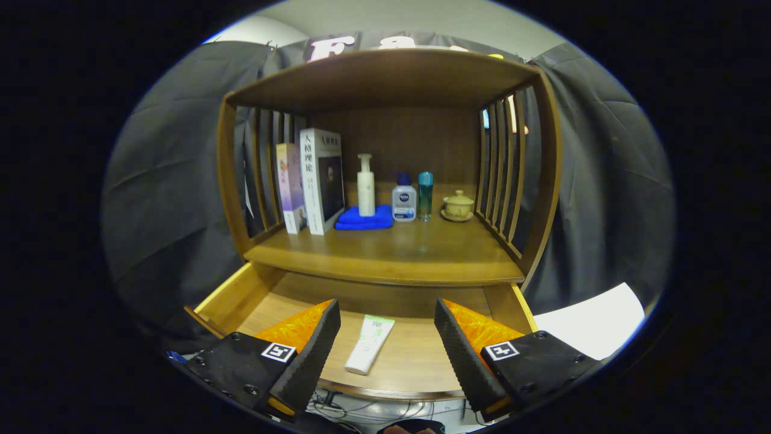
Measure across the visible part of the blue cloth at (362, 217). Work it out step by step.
Real span ≈ 12.6 cm
Edges: (338, 219), (391, 216)
Span in pixels = √((391 - 338)² + (219 - 216)²) = 53 px
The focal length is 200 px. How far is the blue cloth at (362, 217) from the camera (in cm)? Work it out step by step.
Distance from the camera = focal length · real span / span in pixels = 200 · 12.6 / 53 = 47.5 cm
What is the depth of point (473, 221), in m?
0.491
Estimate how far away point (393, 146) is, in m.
0.520
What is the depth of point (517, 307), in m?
0.225
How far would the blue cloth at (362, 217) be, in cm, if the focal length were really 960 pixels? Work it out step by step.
Distance from the camera = focal length · real span / span in pixels = 960 · 12.6 / 53 = 228.2 cm
